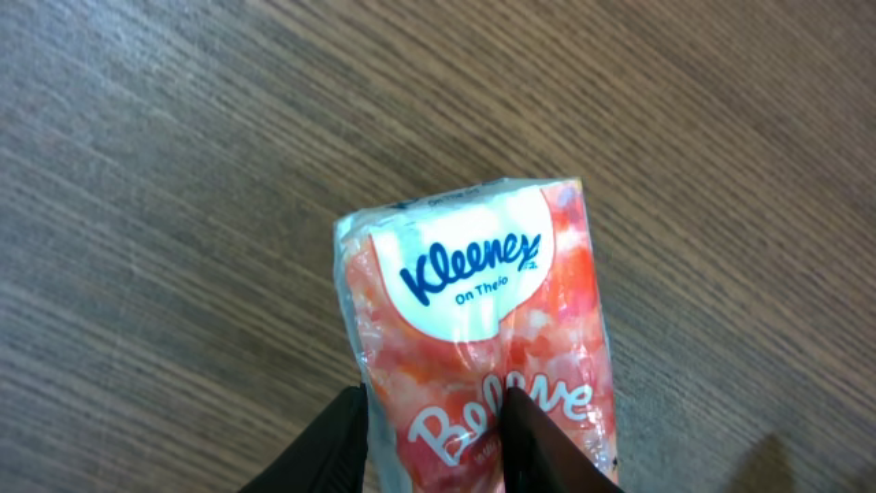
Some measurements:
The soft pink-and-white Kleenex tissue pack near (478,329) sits 82 millimetres from the camera.
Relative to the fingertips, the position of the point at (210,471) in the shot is lower.
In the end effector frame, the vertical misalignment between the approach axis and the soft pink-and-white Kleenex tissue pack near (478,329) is 23 millimetres up.
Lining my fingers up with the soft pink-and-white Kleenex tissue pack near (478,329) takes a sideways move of 8 millimetres to the right.
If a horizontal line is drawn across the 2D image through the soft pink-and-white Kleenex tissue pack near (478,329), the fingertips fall below it.
